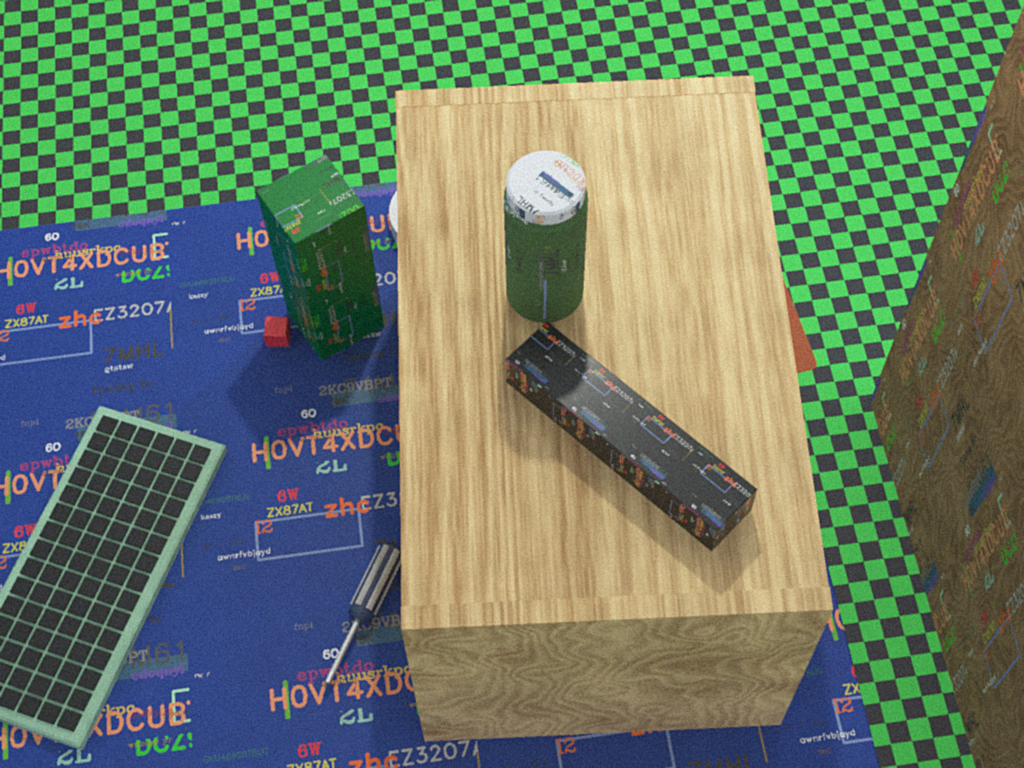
Looking at this photo, is the point at column 576, row 434 or the cube near column 277, row 331 farther from where the picture was taken?
cube near column 277, row 331
Say how far the jar near column 545, row 236 is from the point at column 770, row 593. I need it in meters. Leave out the unit.
0.30
Given the point at column 281, row 272 and the point at column 770, row 593, return the one farther from the camera.
point at column 281, row 272
Along the viewing direction, how far away is the point at column 311, row 135, in meters? Leave out the unit.
2.51
Distance of the jar near column 545, row 236 from the lens, in meters? Leave out the unit.
1.13
Where along the depth axis is the box near column 630, row 435, counting from the camera, in meters? Leave out the unit.
1.15
What is the true 3D distance from the box near column 630, row 435 to the cube near column 277, row 331, in meters? Leave out the unit.
0.50
Camera-to-point at column 738, row 765 range, in meters? Leave out the unit.
1.34
